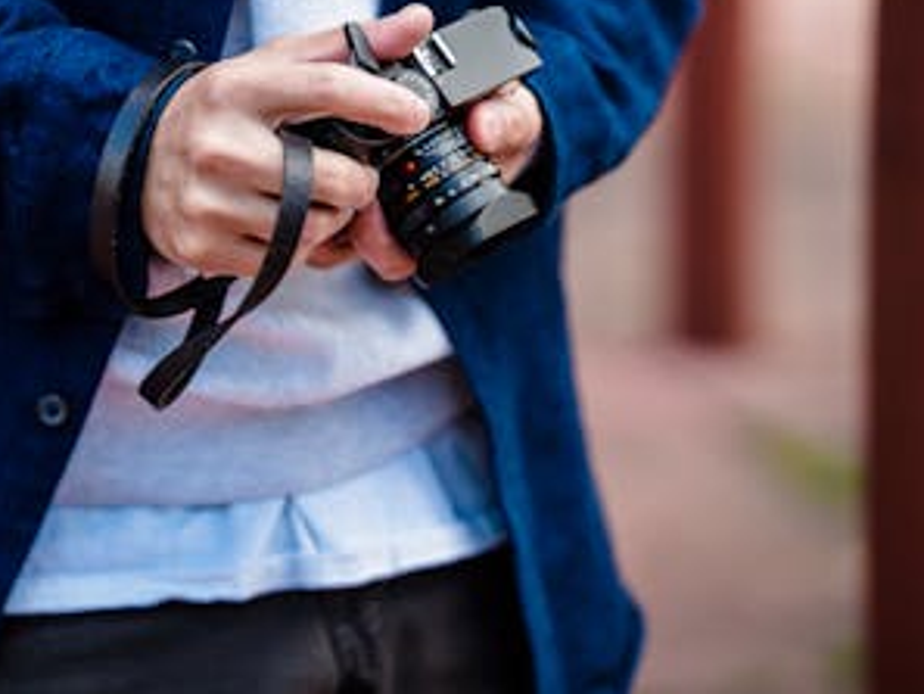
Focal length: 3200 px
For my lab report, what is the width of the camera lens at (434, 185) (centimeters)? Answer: about 4.7 cm
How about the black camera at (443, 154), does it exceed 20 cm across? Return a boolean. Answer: false
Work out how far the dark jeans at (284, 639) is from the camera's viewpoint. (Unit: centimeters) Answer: about 143.1 cm
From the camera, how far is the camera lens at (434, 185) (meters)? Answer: about 1.335 m
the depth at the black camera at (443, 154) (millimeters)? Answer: about 1343 mm
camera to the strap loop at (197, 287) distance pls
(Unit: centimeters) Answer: about 134.8 cm
